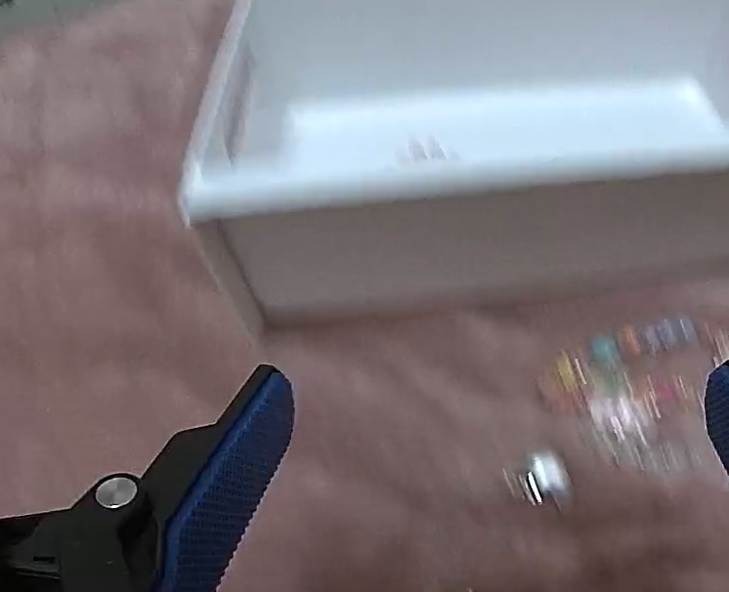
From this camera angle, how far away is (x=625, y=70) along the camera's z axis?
13.35 inches

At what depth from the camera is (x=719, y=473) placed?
214 mm

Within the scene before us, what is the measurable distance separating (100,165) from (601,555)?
14.16 inches

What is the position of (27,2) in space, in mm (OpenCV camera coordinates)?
(-892, -674, 1211)

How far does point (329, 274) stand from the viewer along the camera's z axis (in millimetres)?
259

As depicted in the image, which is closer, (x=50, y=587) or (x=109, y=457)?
(x=50, y=587)

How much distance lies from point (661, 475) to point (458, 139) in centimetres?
21.8

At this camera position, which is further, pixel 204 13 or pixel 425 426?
pixel 204 13

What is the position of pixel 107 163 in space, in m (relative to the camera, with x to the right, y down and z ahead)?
(-0.174, -0.080, 0.366)

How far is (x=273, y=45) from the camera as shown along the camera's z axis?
32.8cm

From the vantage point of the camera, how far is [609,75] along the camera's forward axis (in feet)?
1.12

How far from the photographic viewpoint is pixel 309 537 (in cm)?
23.4

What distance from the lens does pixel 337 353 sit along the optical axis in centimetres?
28.0

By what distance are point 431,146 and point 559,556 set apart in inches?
9.19

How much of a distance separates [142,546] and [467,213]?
0.18 m

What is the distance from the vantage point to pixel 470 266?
25.6 centimetres

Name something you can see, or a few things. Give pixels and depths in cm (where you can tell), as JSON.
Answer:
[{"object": "silver ring", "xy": [543, 477]}, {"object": "white open box", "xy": [525, 210], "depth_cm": 22.2}]

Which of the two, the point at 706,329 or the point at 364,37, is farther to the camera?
the point at 364,37
